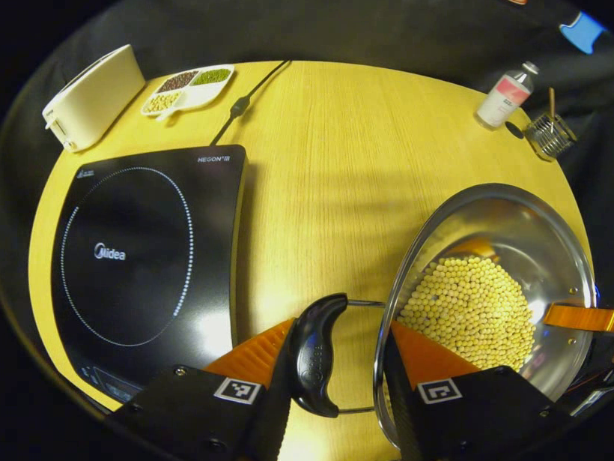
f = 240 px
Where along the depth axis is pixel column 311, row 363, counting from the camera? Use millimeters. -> 102 millimeters
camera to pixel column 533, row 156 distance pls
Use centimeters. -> 31.1 centimeters
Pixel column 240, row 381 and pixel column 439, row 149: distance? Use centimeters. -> 36.8 centimeters
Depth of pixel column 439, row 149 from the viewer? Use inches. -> 11.5 inches
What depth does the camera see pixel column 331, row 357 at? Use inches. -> 4.3 inches
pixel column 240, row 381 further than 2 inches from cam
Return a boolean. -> True
